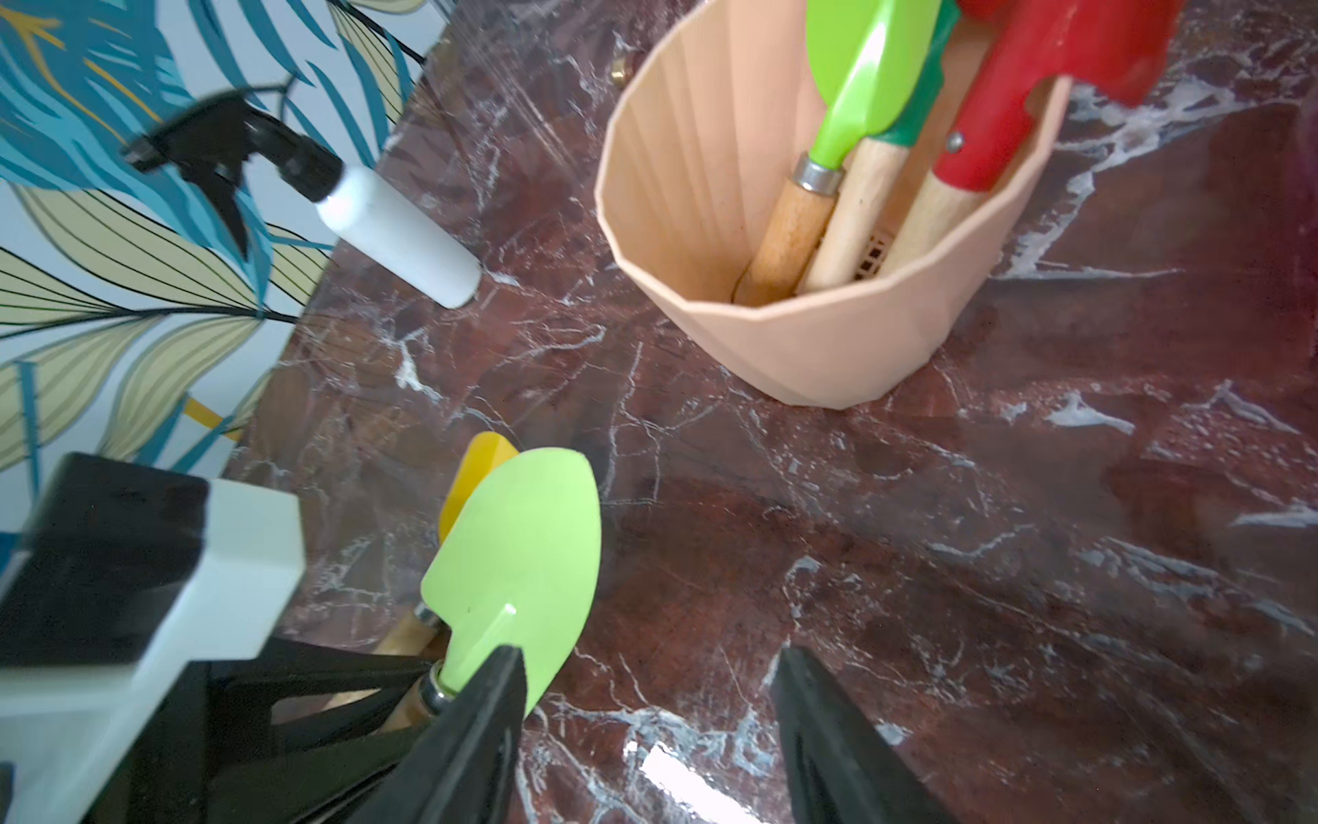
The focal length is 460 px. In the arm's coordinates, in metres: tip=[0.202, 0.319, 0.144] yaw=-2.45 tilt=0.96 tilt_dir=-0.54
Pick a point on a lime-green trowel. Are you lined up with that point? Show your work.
Lime-green trowel: pixel (515, 570)
Where the gripper would land, going straight down: (779, 649)
Gap right in the image: about -0.079 m
Gap up in the image: about 0.025 m
Image right, in the arm's axes = (cos(yaw), sin(yaw)) = (cos(-2.45), sin(-2.45)) = (-0.770, -0.638)
Image up, in the arm's axes = (-sin(yaw), cos(yaw)) = (0.638, -0.770)
Move = gap right * image right + gap up * image up = -0.079 * (-0.770, -0.638) + 0.025 * (0.638, -0.770) = (0.077, 0.031) m
Target = tip + move = (0.202, 0.319) + (0.077, 0.031) = (0.279, 0.350) m
Distance to move = sqrt(0.077^2 + 0.031^2) = 0.083 m
Lined up (within 0.02 m)? 0.083 >= 0.02, so no
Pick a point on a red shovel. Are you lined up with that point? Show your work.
Red shovel: pixel (1100, 41)
Where the gripper would land, going straight down: (779, 649)
Gap right in the image: about 0.106 m
Gap up in the image: about 0.114 m
Image right, in the arm's axes = (cos(yaw), sin(yaw)) = (cos(-2.45), sin(-2.45)) = (-0.770, -0.638)
Image up, in the arm's axes = (-sin(yaw), cos(yaw)) = (0.638, -0.770)
Move = gap right * image right + gap up * image up = 0.106 * (-0.770, -0.638) + 0.114 * (0.638, -0.770) = (-0.009, -0.155) m
Target = tip + move = (0.202, 0.319) + (-0.009, -0.155) = (0.193, 0.164) m
Distance to move = sqrt((-0.009)^2 + (-0.155)^2) = 0.155 m
Lined up (within 0.02 m)? 0.155 >= 0.02, so no
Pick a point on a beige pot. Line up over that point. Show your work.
Beige pot: pixel (721, 107)
Where the gripper would land, going straight down: (779, 649)
Gap right in the image: about 0.016 m (as if seen from straight overhead; perspective puts the point's pixel left of the landing spot)
Gap up in the image: about 0.202 m
Image right, in the arm's axes = (cos(yaw), sin(yaw)) = (cos(-2.45), sin(-2.45)) = (-0.770, -0.638)
Image up, in the arm's axes = (-sin(yaw), cos(yaw)) = (0.638, -0.770)
Move = gap right * image right + gap up * image up = 0.016 * (-0.770, -0.638) + 0.202 * (0.638, -0.770) = (0.117, -0.166) m
Target = tip + move = (0.202, 0.319) + (0.117, -0.166) = (0.319, 0.153) m
Distance to move = sqrt(0.117^2 + (-0.166)^2) = 0.203 m
Lined up to begin with (within 0.02 m)? 0.203 >= 0.02, so no
